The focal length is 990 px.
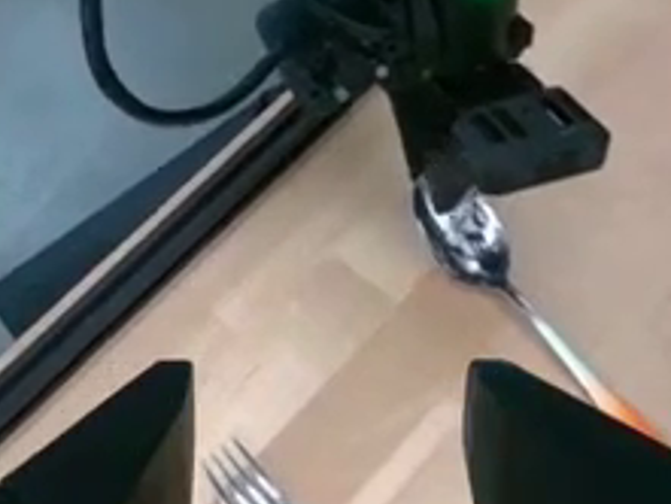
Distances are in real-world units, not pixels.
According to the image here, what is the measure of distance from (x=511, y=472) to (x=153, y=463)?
35 millimetres

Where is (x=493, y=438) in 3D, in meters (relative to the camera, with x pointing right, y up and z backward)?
(0.015, -0.018, -0.100)

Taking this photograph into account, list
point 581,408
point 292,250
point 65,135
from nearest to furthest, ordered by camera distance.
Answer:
point 581,408, point 292,250, point 65,135

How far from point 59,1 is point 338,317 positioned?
62.10 inches

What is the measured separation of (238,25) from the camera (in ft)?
6.046

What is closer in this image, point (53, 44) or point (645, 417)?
point (645, 417)

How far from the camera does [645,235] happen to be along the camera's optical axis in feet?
1.752

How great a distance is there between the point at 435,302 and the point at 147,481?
44.9 cm

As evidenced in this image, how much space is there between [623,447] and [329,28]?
356 mm

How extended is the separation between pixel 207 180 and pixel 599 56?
24.2cm

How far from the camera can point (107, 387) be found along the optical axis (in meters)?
0.499

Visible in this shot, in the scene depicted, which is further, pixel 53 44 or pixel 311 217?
pixel 53 44

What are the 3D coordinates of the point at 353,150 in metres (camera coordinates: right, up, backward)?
(0.008, 0.058, -0.566)

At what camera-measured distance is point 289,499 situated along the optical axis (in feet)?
1.540

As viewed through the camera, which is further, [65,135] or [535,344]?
[65,135]

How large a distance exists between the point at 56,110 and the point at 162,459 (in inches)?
69.79

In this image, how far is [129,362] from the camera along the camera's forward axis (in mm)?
505

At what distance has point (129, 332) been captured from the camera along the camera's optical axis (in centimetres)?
51.3

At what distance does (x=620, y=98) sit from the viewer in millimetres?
578

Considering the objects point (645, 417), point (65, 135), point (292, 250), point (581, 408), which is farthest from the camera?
point (65, 135)

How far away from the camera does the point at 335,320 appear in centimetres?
51.5

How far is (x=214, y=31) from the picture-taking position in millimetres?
1836

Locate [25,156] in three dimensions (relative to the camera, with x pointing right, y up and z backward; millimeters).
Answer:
(-558, 171, -1707)
